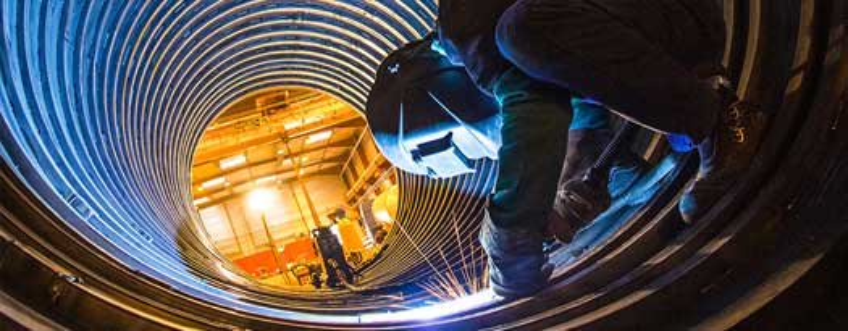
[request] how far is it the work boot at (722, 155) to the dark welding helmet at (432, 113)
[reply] 92 centimeters
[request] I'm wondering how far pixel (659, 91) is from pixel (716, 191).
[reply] 26 centimeters
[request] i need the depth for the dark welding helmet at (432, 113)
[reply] 237 centimeters
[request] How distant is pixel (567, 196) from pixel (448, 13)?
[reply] 46 centimeters
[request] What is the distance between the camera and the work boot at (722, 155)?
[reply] 161 centimeters
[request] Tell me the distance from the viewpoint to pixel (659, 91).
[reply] 147 centimeters
